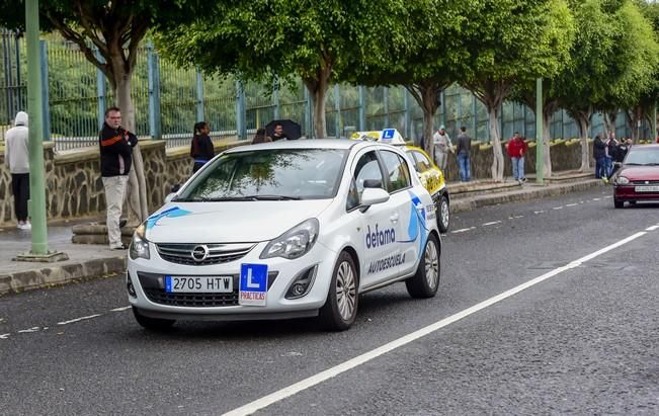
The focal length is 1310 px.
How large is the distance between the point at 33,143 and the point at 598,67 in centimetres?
3565

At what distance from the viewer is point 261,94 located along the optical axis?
33.2 m

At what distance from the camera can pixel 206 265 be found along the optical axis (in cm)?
962

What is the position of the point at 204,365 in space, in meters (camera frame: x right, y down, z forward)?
(-0.83, 1.05, 8.72)

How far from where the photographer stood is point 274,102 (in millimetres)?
34219

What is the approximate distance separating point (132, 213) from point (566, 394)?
1162 cm

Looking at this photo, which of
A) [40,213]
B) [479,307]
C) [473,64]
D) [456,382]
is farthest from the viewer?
[473,64]

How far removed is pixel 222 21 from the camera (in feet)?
81.2

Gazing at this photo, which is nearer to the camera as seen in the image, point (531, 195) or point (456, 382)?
point (456, 382)

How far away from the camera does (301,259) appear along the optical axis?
9672mm

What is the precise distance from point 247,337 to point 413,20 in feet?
67.2

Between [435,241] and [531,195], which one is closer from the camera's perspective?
[435,241]

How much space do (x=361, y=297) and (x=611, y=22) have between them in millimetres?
39535

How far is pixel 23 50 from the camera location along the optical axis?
2397 centimetres

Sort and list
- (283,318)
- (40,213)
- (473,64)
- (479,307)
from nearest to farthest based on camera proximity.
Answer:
(283,318)
(479,307)
(40,213)
(473,64)

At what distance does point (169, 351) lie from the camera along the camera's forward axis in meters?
9.38

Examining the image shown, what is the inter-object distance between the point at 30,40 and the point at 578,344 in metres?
8.28

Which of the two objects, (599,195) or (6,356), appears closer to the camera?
(6,356)

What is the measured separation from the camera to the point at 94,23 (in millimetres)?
18094

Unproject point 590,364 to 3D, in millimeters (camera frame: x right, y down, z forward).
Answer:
(1709, 1027, 8578)

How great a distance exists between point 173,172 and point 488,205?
8970 millimetres

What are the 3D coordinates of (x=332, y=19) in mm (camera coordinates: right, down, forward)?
(57, -3554, 24750)

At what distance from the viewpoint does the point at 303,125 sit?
119 feet
